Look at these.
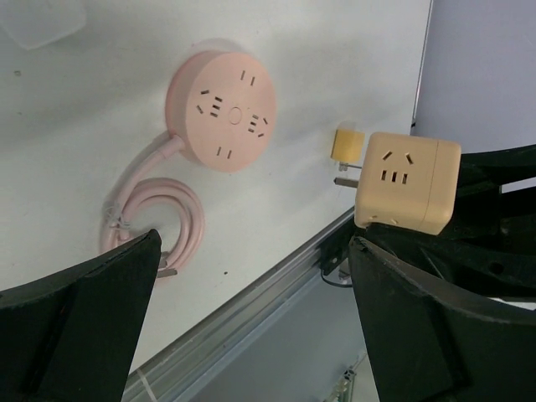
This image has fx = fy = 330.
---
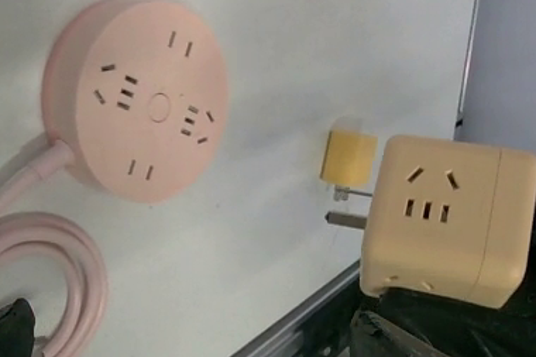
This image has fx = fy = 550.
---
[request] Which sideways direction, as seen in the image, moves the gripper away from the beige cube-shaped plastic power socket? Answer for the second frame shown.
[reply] Left.
